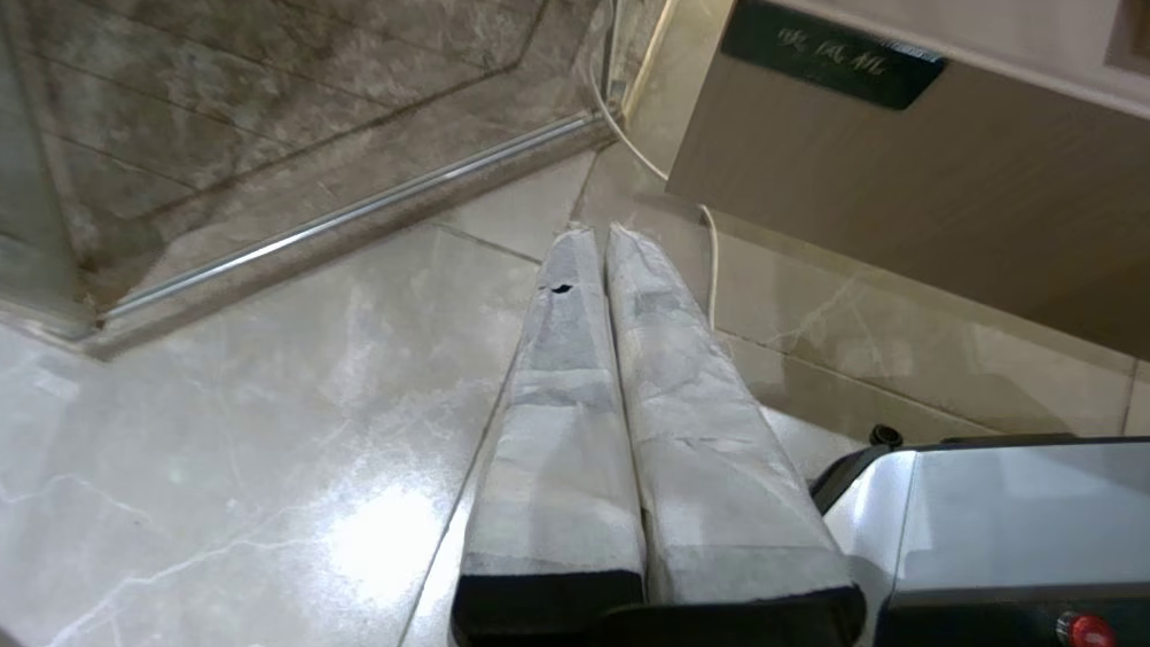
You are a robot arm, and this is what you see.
the dark label longest visible dimension: 4 inches
range to the dark label: 14 inches
